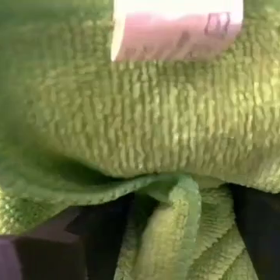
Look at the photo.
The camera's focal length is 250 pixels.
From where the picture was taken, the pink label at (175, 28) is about 5.7cm away.
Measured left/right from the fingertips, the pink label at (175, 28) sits 0.7cm left.
